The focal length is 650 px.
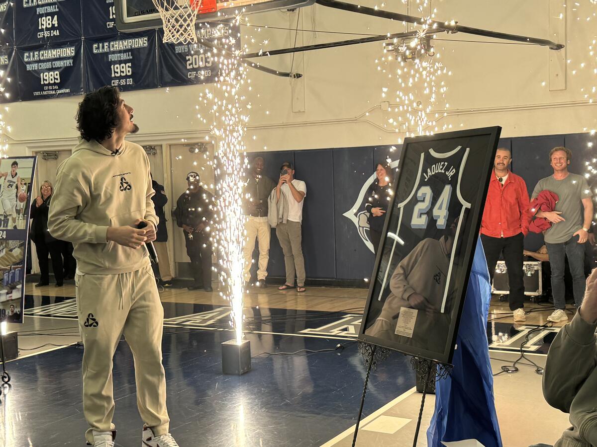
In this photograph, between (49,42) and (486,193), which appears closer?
(486,193)

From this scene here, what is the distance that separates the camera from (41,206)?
38.2 ft

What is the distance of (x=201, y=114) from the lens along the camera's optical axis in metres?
11.5

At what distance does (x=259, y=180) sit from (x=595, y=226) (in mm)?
5097

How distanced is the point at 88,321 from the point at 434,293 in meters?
1.80

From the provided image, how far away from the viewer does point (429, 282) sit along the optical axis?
2.78 metres

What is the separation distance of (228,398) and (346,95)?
6694 mm

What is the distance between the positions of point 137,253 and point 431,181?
165 centimetres

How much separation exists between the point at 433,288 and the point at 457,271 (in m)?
0.14

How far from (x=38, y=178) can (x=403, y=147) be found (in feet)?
37.9

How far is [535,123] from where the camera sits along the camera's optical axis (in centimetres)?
906

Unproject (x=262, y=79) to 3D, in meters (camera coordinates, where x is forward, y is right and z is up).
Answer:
(10.99, -0.60, 2.43)

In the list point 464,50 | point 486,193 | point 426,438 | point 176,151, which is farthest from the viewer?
point 176,151

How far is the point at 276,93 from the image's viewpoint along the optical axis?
10.9m

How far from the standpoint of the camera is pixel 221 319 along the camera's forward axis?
795cm

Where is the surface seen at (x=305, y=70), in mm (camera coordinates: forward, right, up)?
(10656, 118, 2505)

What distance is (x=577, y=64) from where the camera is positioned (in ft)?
28.7

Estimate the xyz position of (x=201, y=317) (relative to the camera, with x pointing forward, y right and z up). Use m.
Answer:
(8.16, -1.21, -1.18)

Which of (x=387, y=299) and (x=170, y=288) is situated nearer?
(x=387, y=299)

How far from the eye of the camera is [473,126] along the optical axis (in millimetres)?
9336

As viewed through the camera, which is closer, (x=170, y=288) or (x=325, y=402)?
(x=325, y=402)

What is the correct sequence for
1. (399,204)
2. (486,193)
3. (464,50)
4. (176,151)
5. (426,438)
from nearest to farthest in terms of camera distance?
(486,193) → (399,204) → (426,438) → (464,50) → (176,151)

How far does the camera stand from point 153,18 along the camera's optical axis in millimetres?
5855
